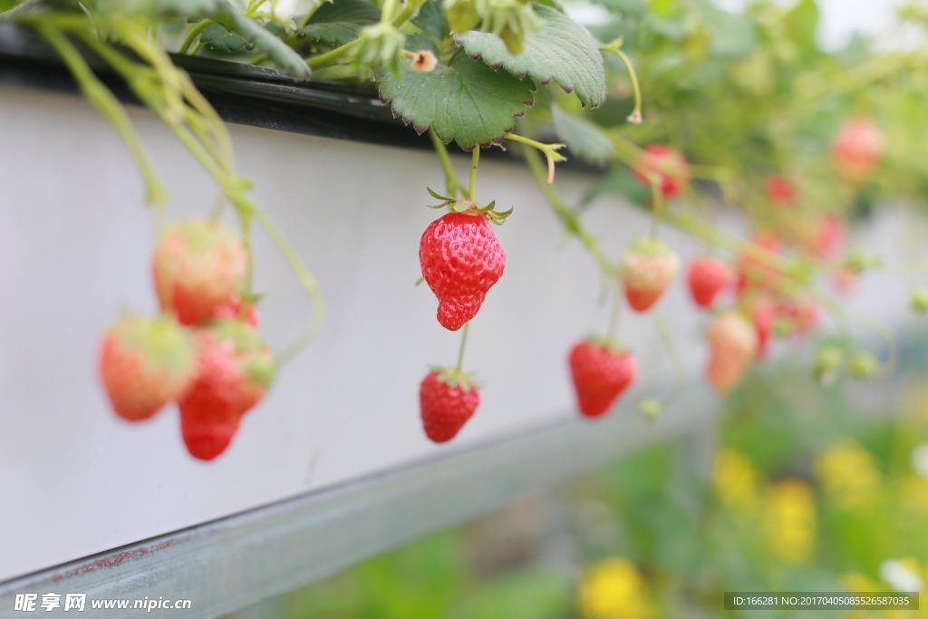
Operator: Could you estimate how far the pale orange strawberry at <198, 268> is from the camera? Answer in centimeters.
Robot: Approx. 26.6 centimeters.
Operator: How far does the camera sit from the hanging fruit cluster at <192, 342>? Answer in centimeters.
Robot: Approx. 27.5 centimeters.
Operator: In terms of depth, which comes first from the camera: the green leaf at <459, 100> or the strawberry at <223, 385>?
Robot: The strawberry.
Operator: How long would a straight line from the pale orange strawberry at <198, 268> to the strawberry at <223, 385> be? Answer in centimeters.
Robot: Approx. 4.3 centimeters.
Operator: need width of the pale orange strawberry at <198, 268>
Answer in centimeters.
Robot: Approx. 3.2 centimeters.
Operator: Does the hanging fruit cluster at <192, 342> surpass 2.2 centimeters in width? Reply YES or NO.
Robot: YES.
